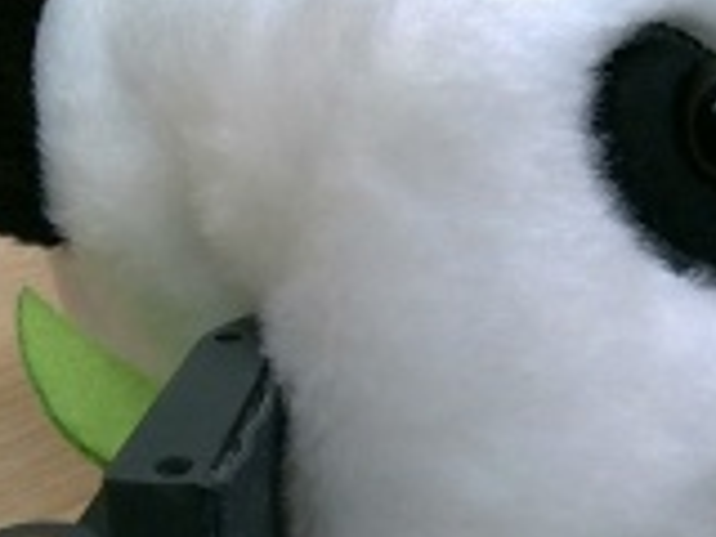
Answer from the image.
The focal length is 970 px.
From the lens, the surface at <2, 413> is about 16 centimetres away.
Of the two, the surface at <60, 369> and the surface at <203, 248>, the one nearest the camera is the surface at <203, 248>.
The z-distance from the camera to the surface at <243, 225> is 9 centimetres.
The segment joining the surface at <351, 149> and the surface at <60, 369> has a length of 6 centimetres.
